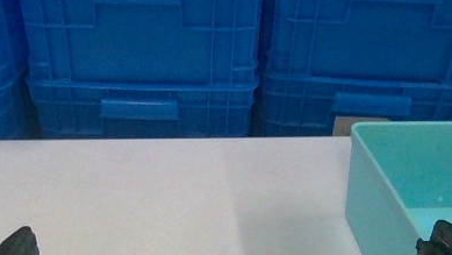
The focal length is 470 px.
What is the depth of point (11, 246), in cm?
9.2
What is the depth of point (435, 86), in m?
0.64
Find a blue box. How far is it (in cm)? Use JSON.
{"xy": [416, 191], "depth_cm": 47.2}
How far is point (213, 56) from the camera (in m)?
0.60
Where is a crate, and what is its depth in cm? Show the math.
Pixel: (173, 21)
Opposite edges: (21, 2), (260, 2)
Apparent size = 260 - 21 = 239 px
Real size ~ 29.1 cm
Distance = focal length * real size / apparent size = 470 * 29.1 / 239 = 57.2 cm
